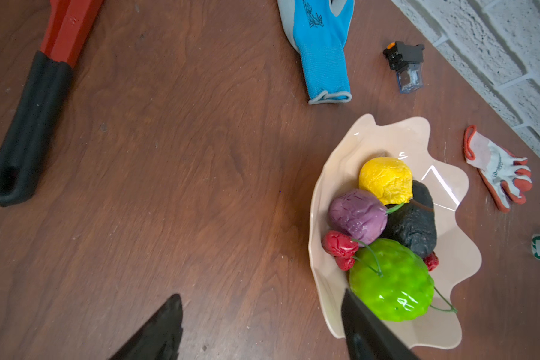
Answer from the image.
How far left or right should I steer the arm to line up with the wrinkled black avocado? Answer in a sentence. For the fingers to line up with the wrinkled black avocado, the hand should shift 17.4 cm right.
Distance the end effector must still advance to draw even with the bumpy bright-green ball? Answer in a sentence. Along the gripper's pointing direction, the bumpy bright-green ball lies ahead of the fingertips by 6.5 cm.
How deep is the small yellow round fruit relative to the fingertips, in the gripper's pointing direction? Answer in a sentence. The axial distance from the jaws to the small yellow round fruit is 14.5 cm.
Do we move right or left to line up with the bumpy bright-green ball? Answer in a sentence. To grasp the bumpy bright-green ball, the jaws have to slide right.
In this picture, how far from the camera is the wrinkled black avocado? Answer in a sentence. The distance between the lens and the wrinkled black avocado is 23.6 cm.
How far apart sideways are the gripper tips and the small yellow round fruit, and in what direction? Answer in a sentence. To line the gripper up with the small yellow round fruit, it needs to move 13.9 cm right.
